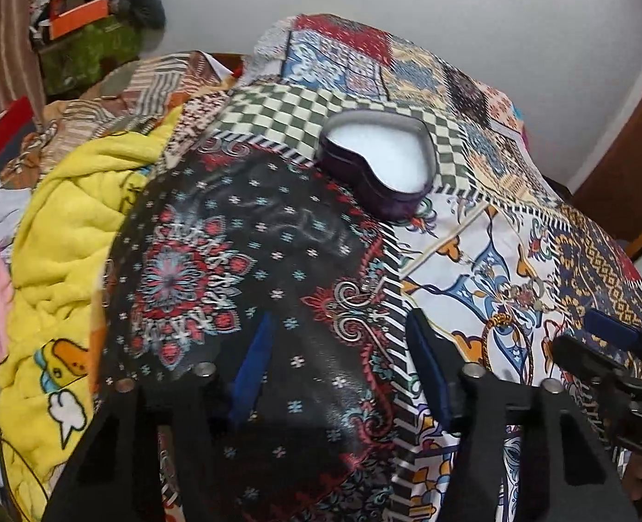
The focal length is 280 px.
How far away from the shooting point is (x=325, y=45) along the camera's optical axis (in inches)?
17.47

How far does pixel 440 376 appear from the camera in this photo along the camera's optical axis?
0.074 metres

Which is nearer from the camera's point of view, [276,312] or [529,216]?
[276,312]

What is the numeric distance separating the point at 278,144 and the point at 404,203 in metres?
0.110

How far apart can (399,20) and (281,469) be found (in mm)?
1514

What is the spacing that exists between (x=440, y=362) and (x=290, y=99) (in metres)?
0.256

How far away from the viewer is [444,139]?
256 mm

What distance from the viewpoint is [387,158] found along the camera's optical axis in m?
0.212

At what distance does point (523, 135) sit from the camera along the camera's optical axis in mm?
628

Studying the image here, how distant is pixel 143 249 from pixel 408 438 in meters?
0.198

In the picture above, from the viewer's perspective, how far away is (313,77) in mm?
388

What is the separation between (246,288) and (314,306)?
39 mm

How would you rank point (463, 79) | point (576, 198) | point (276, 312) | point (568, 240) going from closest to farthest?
point (276, 312)
point (568, 240)
point (463, 79)
point (576, 198)

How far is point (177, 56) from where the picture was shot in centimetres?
62.1

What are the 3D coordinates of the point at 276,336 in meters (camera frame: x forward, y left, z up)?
(0.139, 0.022, -0.038)

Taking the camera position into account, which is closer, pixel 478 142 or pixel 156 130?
pixel 478 142

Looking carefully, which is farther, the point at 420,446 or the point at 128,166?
the point at 128,166

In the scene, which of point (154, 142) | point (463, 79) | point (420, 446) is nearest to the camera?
point (420, 446)

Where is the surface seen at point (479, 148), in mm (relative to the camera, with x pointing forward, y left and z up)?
(264, -176, 124)

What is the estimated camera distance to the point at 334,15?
1.712 feet

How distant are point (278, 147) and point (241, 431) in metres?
0.198

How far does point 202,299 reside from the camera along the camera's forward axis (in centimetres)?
15.1

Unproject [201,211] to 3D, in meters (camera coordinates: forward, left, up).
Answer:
(0.177, 0.081, 0.032)
